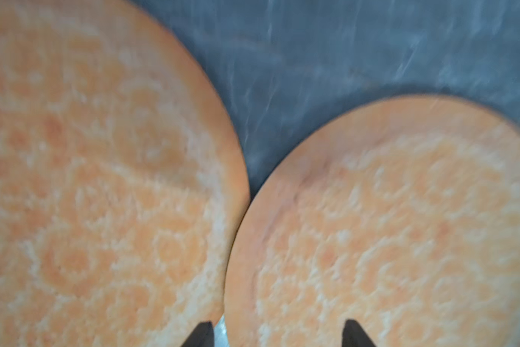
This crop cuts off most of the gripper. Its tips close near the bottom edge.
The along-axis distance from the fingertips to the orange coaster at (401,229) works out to 7 cm.
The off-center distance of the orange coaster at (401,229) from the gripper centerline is 8 cm right.
